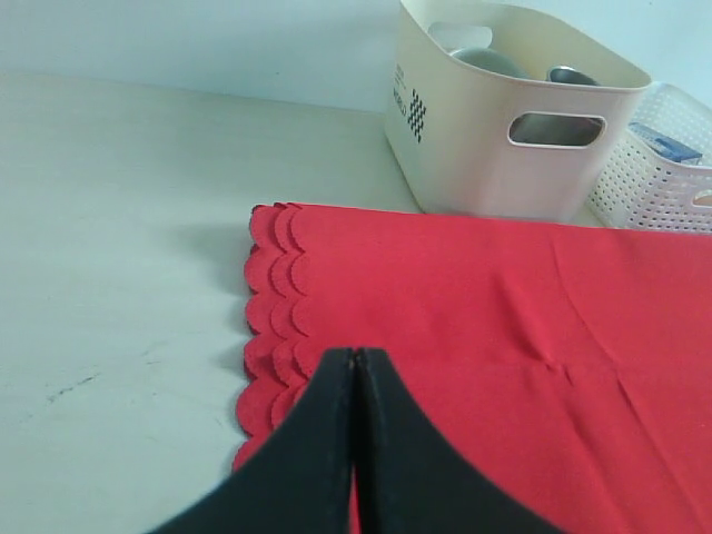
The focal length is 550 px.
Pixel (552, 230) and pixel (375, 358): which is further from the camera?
pixel (552, 230)
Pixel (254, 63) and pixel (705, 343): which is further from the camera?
pixel (254, 63)
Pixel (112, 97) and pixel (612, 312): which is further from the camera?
pixel (112, 97)
